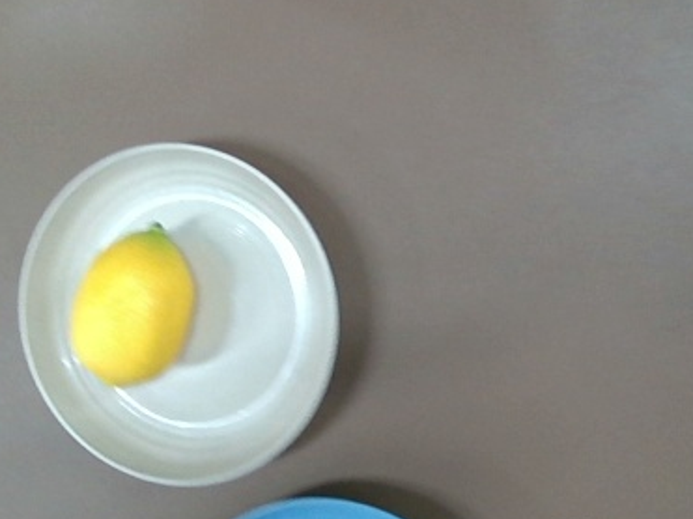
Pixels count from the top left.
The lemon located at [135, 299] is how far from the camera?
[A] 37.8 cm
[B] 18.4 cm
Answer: A
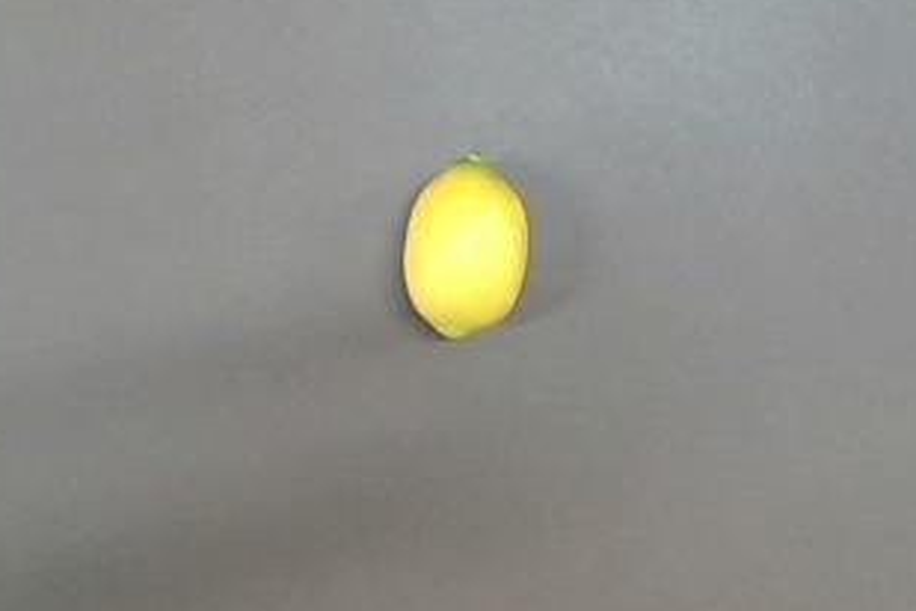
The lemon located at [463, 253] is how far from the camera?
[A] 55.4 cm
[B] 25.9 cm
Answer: A
